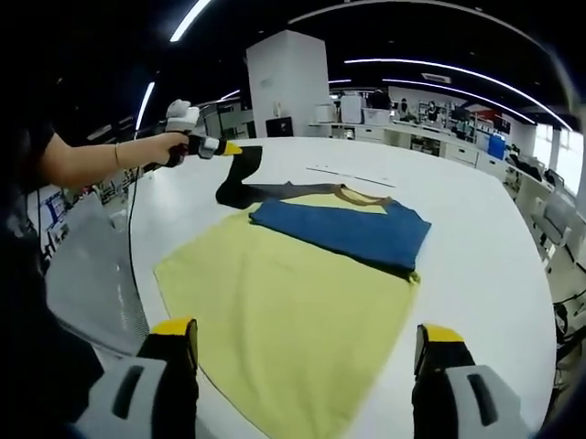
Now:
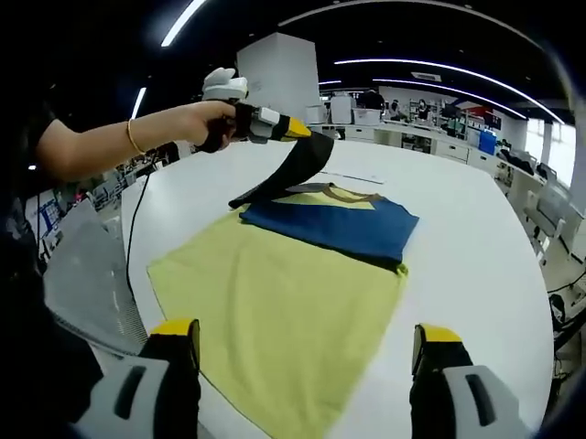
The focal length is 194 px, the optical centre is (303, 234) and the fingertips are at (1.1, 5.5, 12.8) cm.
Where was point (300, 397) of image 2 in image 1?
[308, 405]
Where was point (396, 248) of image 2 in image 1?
[409, 255]
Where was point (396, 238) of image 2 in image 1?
[409, 244]
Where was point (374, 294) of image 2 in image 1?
[386, 302]
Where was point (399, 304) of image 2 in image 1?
[410, 312]
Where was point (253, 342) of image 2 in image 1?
[260, 347]
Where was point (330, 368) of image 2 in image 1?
[338, 375]
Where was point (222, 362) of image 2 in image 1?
[229, 366]
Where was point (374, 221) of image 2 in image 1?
[386, 226]
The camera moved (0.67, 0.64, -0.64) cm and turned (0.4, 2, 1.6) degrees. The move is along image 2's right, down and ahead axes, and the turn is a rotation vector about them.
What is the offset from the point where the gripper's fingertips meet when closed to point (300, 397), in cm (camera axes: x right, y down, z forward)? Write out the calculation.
In image 1: (308, 405)
Lens distortion: too large to triangulate
Depth by eye ≈ 12.3 cm
Right of the camera ≈ -0.3 cm
Down from the camera ≈ 14.1 cm
Offset = (right, down, depth) - fingertips = (-0.3, 14.1, 12.3) - (1.1, 5.5, 12.8) = (-1.4, 8.6, -0.5) cm
Between the fingers? no
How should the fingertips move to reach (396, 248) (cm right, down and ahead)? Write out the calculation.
In image 1: (409, 255)
Lens distortion: too large to triangulate
Depth by eye ≈ 25.4 cm
Right of the camera ≈ 13.4 cm
Down from the camera ≈ 1.9 cm
Offset = (right, down, depth) - fingertips = (13.4, 1.9, 25.4) - (1.1, 5.5, 12.8) = (12.3, -3.6, 12.6) cm
Between the fingers? no
